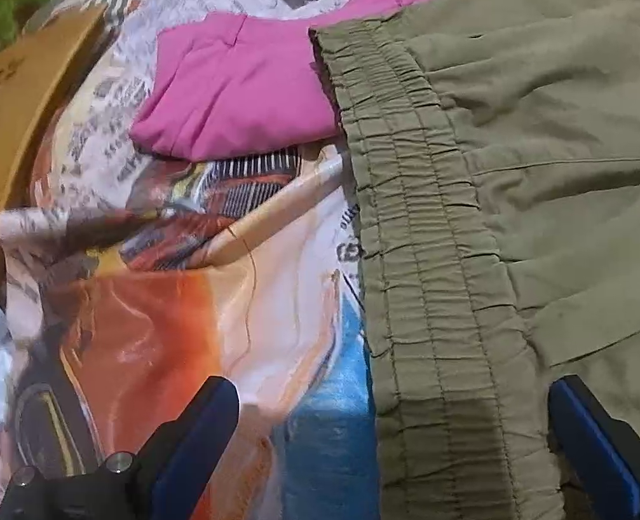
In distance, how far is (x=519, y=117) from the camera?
0.167 metres

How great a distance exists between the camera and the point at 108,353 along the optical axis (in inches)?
6.97

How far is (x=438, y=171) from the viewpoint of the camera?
0.153 m

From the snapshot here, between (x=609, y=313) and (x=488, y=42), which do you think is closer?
(x=609, y=313)

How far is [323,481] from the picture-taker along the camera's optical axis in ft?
0.400

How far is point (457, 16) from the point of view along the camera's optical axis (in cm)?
20.8

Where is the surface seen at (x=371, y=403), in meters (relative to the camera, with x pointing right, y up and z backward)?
(0.017, -0.050, -0.129)

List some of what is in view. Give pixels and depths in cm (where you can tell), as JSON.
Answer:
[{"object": "sheet", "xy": [187, 308], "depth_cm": 20.0}, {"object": "elastic waistband", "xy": [435, 308]}, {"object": "pants", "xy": [612, 219], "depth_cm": 13.1}]

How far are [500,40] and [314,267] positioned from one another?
16.8 centimetres

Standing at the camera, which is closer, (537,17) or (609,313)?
(609,313)

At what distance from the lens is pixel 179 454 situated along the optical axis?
0.076 m

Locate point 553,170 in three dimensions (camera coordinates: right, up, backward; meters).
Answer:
(0.101, 0.041, -0.146)

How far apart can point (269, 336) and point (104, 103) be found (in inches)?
9.91

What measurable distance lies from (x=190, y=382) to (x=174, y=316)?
0.117 feet

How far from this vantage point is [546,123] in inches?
6.28

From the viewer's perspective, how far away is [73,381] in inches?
6.66

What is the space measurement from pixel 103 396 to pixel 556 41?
12.22 inches

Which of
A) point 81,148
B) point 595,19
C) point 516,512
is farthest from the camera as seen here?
point 81,148
